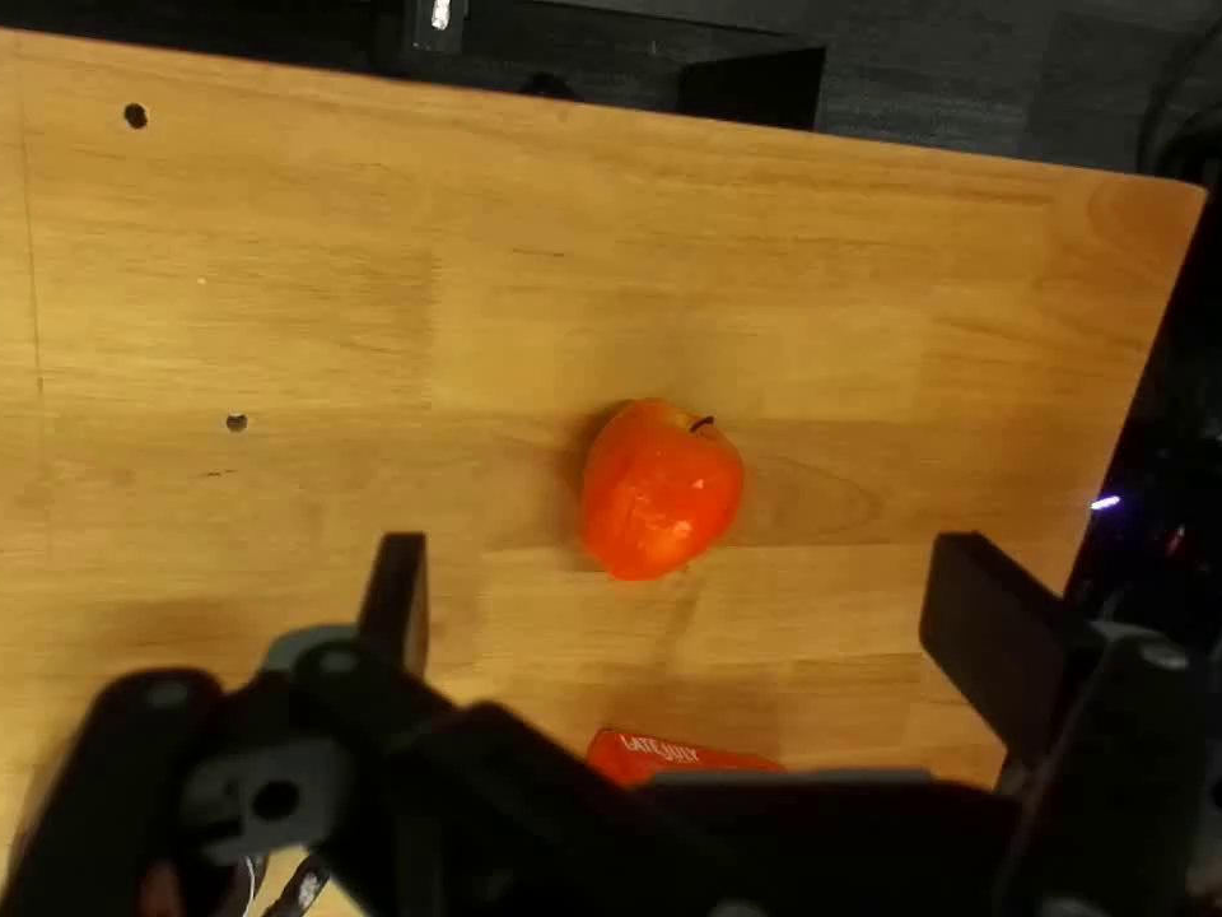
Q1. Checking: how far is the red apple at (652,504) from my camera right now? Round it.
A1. Somewhere near 0.42m.

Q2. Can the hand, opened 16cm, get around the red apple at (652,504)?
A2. Yes.

